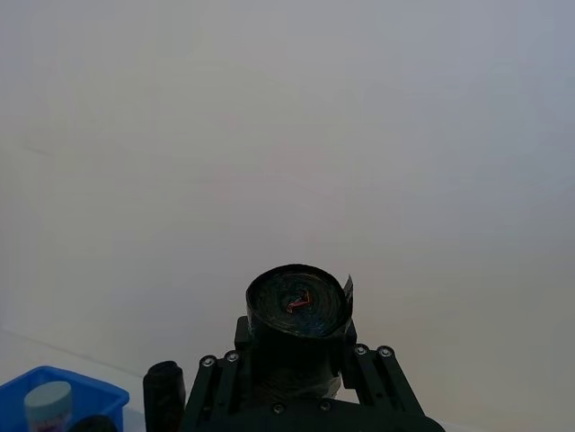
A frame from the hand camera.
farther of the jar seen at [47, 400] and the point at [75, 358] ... The point at [75, 358].
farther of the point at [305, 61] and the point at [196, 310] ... The point at [196, 310].
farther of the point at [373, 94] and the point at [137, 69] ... The point at [137, 69].
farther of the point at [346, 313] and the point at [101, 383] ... The point at [101, 383].
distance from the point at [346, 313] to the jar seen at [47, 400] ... 18.5 inches.
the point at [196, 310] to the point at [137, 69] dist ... 14.7 inches.
